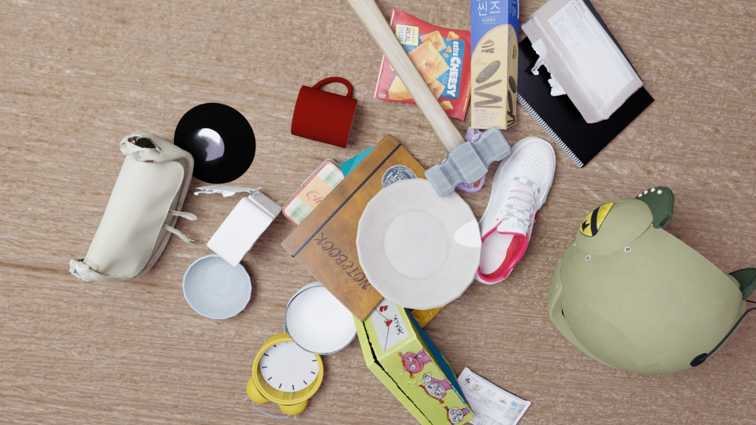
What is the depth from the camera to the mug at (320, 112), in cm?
79.5
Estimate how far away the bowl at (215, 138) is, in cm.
80.5
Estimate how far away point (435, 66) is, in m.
0.776
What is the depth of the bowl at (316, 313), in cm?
86.0
